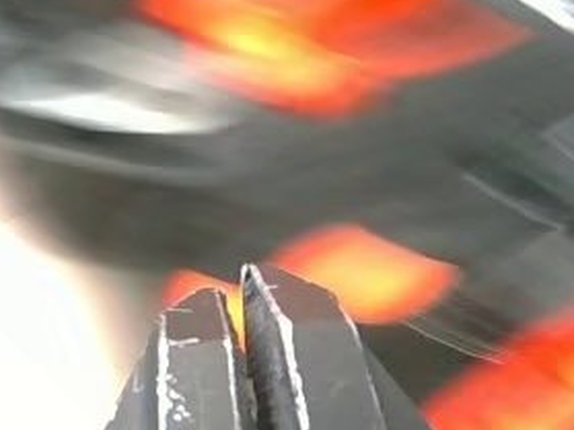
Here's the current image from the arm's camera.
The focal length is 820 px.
[request] How far off is pixel (321, 239) from pixel (175, 402)?
1: 10 centimeters
2: 5 centimeters
3: 34 centimeters
4: 18 centimeters
[reply] 1
[request] Find the real distance, not the image one, between pixel (307, 13) and pixel (332, 245).
1: 21 centimeters
2: 4 centimeters
3: 7 centimeters
4: 12 centimeters
[reply] 3
[request] How far away does pixel (562, 256) sit from the point where this was shot?
1: 19 centimeters
2: 13 centimeters
[reply] 1
[request] Work out how far pixel (210, 410) is from the camera's viewpoint.
1: 11 centimeters
2: 7 centimeters
[reply] 2
[request] So which is further, pixel (321, 239) or pixel (175, 402)?
1: pixel (321, 239)
2: pixel (175, 402)
[reply] 1
[request] Please identify which of pixel (332, 245) and pixel (21, 332) is nearest the camera.
1: pixel (21, 332)
2: pixel (332, 245)
[reply] 1
[request] Determine the distance from pixel (21, 332) to pixel (210, 410).
1: 9 centimeters
2: 5 centimeters
[reply] 1
